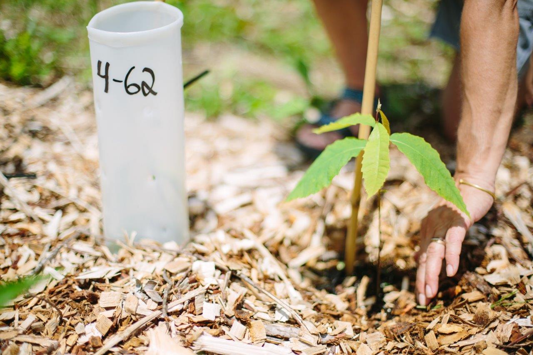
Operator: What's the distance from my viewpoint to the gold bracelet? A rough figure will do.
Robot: roughly 83 cm
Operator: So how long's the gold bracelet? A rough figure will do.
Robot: roughly 6 cm
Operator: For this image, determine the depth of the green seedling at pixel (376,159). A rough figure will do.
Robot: roughly 72 cm
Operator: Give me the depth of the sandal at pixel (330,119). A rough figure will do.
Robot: roughly 122 cm
